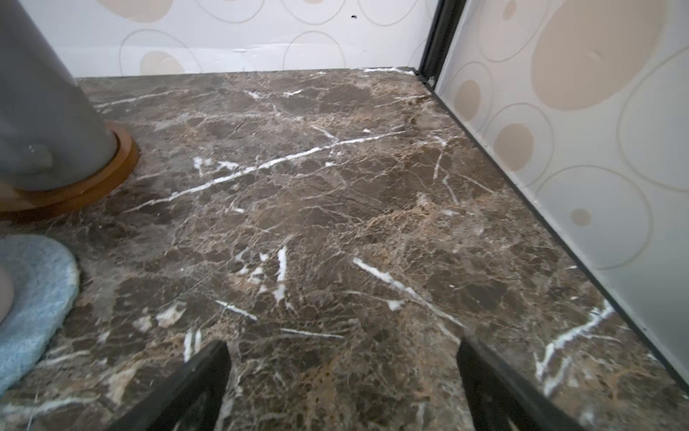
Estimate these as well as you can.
Distance of the back wooden coaster at (111, 176) from the lens?
0.200 m.
What's the distance to the surface at (251, 178) from the camera position?
0.224 m.
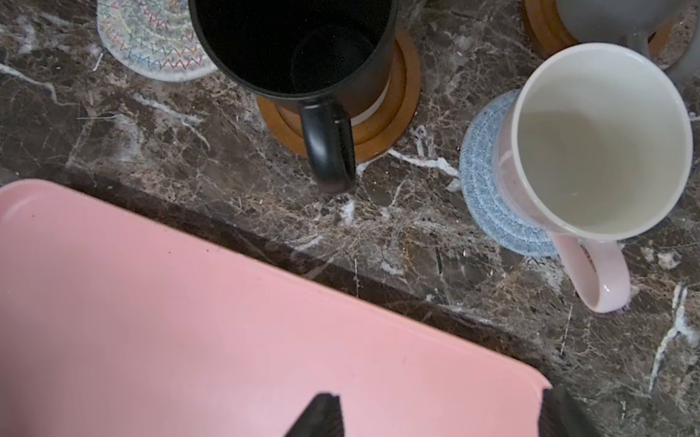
Distance of the grey-blue coaster at (483, 183) from the lens?
0.264 m.
What's the distance to the surface at (543, 269) from the camera position?
0.262 m.
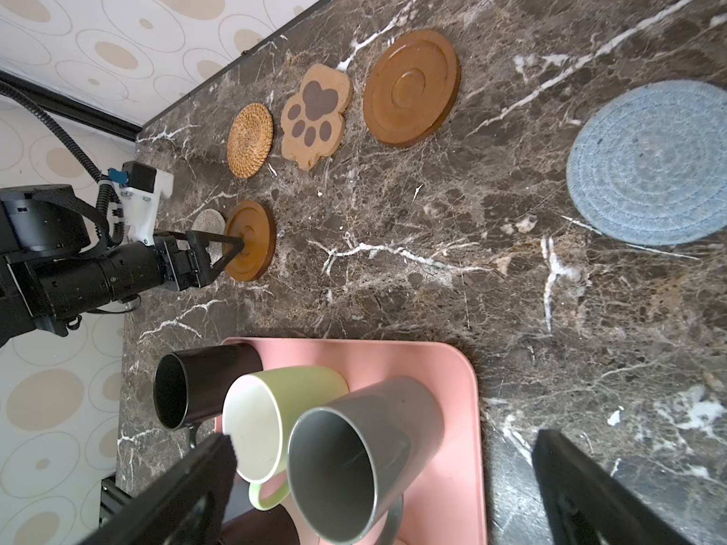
Distance of the grey-blue coaster at (666, 162) from the lens?
0.201 m.
What's the distance to the surface at (528, 501) from the camera position?
0.239 m.
